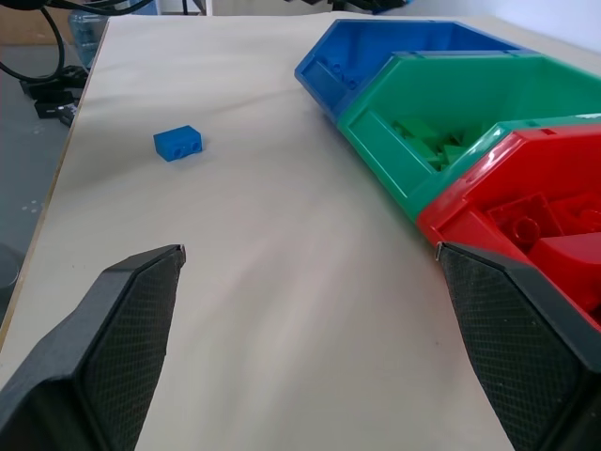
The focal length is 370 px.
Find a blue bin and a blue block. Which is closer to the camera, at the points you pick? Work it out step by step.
Blue bin: at (353, 49), depth: about 36.1 cm
Blue block: at (174, 145), depth: about 27.3 cm
Comparison: 27.3 < 36.1
Closer to the camera: blue block
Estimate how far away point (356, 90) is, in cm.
27.9
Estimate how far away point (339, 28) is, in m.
0.346
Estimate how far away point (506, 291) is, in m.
0.073
